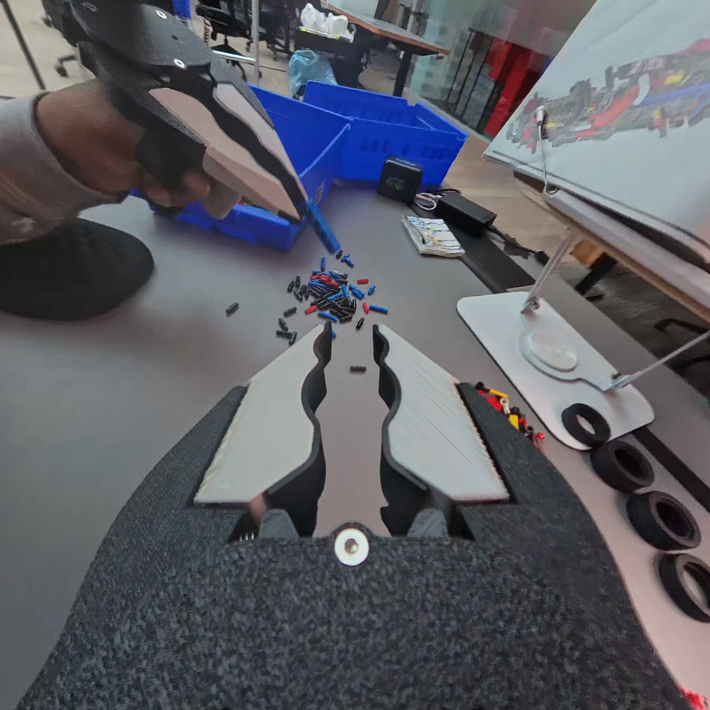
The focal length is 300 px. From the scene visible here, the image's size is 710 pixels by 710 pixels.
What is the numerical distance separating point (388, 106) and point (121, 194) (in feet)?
2.253

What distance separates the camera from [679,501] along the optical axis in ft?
0.846

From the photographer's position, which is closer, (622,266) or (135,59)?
(135,59)

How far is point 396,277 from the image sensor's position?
1.379 ft

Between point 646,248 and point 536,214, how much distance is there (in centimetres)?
304.6

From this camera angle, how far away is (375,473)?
0.242m

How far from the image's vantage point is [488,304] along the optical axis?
0.419 meters

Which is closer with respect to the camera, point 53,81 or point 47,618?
point 47,618

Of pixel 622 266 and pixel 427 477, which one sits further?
pixel 622 266

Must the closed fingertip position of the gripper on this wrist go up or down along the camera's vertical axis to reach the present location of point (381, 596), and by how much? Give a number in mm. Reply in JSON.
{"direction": "down", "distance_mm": 52}

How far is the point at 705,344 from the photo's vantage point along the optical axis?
1807 mm

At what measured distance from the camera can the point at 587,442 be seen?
294 millimetres

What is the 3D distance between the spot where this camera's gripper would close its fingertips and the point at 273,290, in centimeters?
22.9

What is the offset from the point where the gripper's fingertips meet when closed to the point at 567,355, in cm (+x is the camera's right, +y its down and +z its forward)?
(26.4, 1.6, 21.7)

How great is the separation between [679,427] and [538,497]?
44.8 centimetres

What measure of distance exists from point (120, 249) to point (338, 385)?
270 millimetres

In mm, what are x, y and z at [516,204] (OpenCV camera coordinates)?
(1481, -1380, 2727)

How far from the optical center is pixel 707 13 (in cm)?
21.7

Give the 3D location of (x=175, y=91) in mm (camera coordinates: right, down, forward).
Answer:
(-113, -166, 188)

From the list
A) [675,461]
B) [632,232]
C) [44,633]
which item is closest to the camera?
[44,633]

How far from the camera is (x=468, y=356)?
35.0 centimetres

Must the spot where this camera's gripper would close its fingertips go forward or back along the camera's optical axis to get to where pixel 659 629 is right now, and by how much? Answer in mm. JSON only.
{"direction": "forward", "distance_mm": 61}

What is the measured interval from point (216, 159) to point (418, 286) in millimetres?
297

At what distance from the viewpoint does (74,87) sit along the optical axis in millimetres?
198

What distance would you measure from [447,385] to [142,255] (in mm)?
359

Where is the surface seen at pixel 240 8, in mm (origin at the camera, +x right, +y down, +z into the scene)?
(-1121, -3408, 2928)

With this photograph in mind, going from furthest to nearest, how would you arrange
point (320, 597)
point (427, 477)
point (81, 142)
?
point (81, 142), point (427, 477), point (320, 597)
